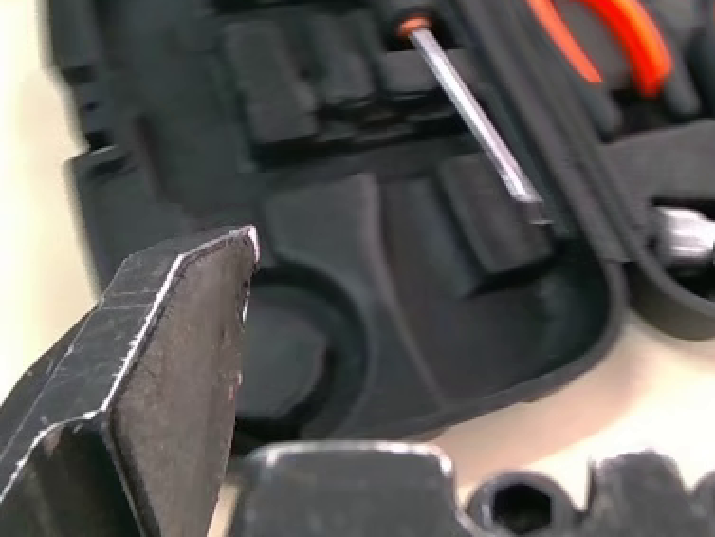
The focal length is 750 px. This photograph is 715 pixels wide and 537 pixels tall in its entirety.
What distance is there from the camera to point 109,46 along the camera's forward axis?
0.260 m

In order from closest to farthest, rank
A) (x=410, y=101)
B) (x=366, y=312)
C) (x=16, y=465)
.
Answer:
(x=16, y=465) < (x=366, y=312) < (x=410, y=101)

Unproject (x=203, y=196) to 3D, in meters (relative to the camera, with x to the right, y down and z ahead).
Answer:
(-0.047, -0.023, 0.241)

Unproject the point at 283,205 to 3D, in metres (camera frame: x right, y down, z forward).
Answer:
(-0.021, -0.019, 0.229)

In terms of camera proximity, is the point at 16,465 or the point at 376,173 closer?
the point at 16,465

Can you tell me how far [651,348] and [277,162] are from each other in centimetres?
13.5

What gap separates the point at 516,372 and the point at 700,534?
17.3 cm

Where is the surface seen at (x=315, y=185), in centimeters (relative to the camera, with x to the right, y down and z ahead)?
(-1.2, -2.6, 23.3)

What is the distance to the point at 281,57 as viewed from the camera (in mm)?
257

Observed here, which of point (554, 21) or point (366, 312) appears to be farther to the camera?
point (554, 21)

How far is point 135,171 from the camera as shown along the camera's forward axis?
23.0 cm

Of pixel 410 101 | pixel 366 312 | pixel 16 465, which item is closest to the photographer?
pixel 16 465

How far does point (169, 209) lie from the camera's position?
225 mm

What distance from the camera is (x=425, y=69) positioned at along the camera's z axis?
0.260m

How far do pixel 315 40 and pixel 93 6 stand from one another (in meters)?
0.076

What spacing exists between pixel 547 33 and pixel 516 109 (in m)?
0.042

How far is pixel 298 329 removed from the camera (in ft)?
0.703

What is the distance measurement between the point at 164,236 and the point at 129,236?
0.50 inches

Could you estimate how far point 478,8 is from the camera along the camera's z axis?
268 mm

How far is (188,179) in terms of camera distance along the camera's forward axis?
0.247 meters

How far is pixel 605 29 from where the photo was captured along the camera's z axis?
0.916ft

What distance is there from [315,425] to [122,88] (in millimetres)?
128

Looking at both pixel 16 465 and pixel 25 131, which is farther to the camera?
pixel 25 131
